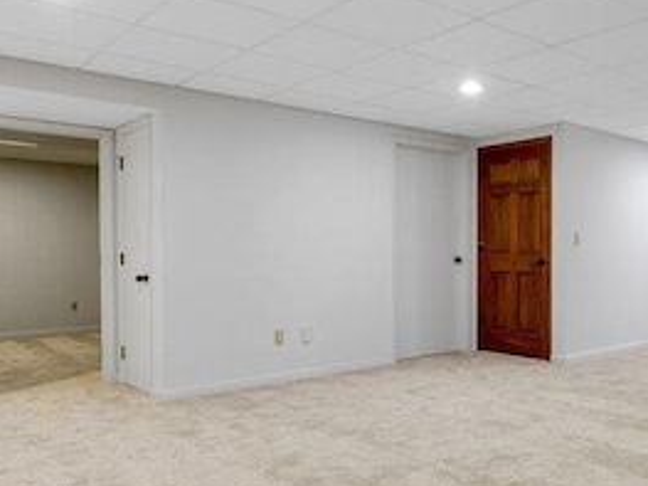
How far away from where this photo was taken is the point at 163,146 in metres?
5.46

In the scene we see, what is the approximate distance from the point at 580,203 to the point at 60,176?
24.2ft

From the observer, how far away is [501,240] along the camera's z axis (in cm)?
714

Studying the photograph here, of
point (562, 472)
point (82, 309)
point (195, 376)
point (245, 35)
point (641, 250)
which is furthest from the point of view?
point (82, 309)

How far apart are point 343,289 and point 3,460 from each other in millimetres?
3236

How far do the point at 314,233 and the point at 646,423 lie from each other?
3.43 metres

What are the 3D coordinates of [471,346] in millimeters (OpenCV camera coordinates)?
(1832, 1253, 7412)

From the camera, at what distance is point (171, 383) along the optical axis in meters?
5.40

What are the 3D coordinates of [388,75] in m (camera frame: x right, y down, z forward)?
(0.53, -1.27, 4.81)

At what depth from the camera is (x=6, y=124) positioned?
5.92m

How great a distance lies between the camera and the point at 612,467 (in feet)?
10.7

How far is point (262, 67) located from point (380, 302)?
9.36ft

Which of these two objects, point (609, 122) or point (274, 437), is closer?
point (274, 437)

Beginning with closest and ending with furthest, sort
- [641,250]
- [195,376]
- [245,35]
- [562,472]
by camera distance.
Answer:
[562,472] < [245,35] < [195,376] < [641,250]

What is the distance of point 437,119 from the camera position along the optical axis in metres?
6.43

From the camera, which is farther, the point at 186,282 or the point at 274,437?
the point at 186,282

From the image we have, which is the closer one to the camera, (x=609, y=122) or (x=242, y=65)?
(x=242, y=65)

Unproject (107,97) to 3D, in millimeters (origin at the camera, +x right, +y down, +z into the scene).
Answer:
(-1575, -1100, 5210)

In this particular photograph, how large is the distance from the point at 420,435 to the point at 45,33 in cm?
340

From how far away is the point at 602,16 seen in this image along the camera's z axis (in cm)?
341

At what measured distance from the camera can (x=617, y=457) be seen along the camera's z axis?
11.2ft

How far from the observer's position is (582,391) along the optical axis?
5106 millimetres

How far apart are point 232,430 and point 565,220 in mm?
4164
